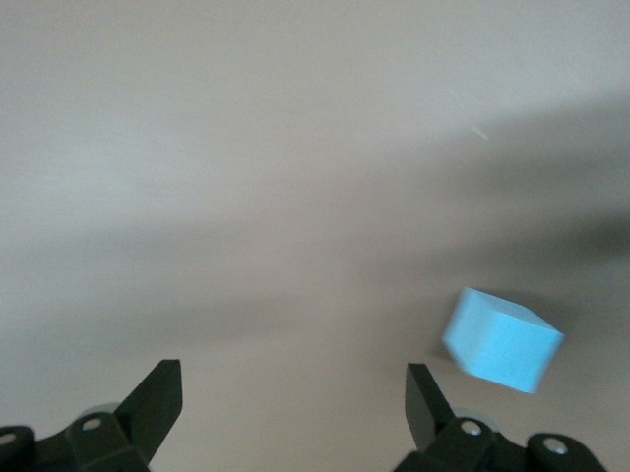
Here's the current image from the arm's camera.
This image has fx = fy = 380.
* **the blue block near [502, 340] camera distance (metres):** 0.297
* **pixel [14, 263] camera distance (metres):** 0.375
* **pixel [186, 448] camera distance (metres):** 0.405
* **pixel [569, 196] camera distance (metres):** 0.339
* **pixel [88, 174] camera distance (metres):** 0.356
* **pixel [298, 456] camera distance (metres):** 0.400
